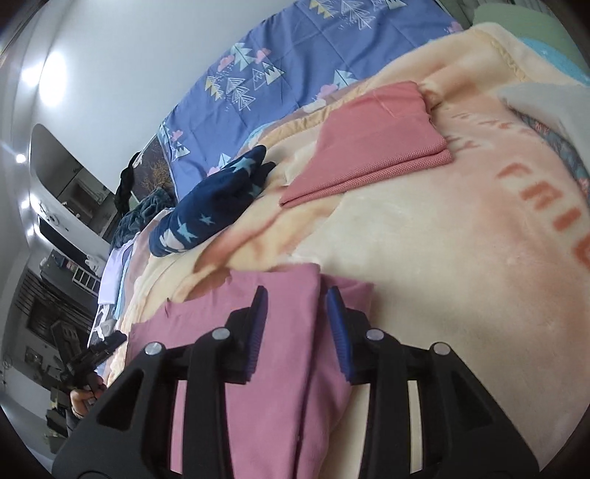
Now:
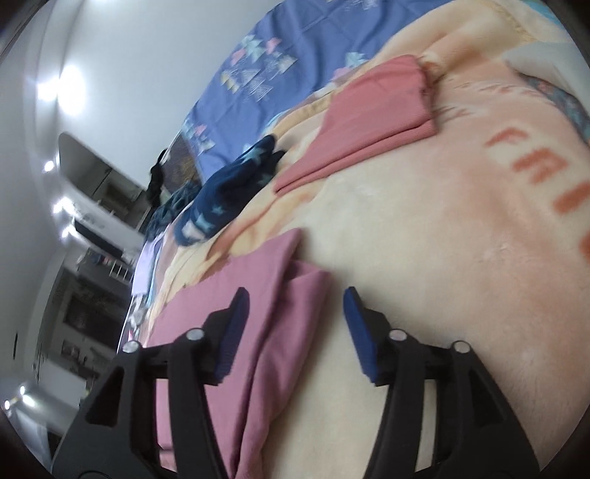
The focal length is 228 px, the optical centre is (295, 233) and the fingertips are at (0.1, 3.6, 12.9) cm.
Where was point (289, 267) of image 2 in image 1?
[323, 281]
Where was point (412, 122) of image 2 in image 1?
[431, 149]
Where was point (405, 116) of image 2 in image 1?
[423, 143]
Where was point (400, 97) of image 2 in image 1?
[408, 122]
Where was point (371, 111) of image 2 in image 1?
[379, 132]
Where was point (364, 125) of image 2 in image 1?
[377, 146]
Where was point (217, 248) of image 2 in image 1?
[209, 259]
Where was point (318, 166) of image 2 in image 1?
[335, 181]
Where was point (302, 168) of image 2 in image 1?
[315, 182]
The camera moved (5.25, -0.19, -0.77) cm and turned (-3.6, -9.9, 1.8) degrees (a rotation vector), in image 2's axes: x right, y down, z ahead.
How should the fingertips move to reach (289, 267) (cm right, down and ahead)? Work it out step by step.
Match in image 1: (323, 281)
Lens distortion: small
With the camera's turn undone = (323, 281) rotated by (3.6, 9.9, -1.8) degrees = (365, 266)
Shift in x = 365 − 289 = 76 px
Pixels from centre = 365 − 295 = 70 px
Depth = (focal length × move right − pixels from centre × move ahead) / shift = (228 × 5.25 − 70 × (-0.77)) / 76 = (1197 − (-53.9)) / 76 = 1250.9 / 76 = 16.5 cm
Right of the camera = (x − centre x) × depth / focal length = (289 − 295) × 16.5 / 228 = -0.4 cm
Down from the camera = (y − centre y) × depth / focal length = (267 − 233) × 16.5 / 228 = 2.5 cm
From the fingertips = (right, down, depth) − fingertips = (-0.4, 2.5, 16.5) − (0.1, 3.6, 12.9) = (-0.5, -1.1, 3.6) cm
If I closed now, would that point be between the fingertips? no
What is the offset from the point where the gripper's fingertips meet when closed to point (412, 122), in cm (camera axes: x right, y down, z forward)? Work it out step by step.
Match in image 1: (431, 149)
Lens distortion: too large to triangulate
Depth ≈ 14.4 cm
Right of the camera ≈ 9.1 cm
Down from the camera ≈ -8.6 cm
From the fingertips = (right, down, depth) − fingertips = (9.1, -8.6, 14.4) − (0.1, 3.6, 12.9) = (9.0, -12.2, 1.5) cm
If I closed now, would that point be between the fingertips? no
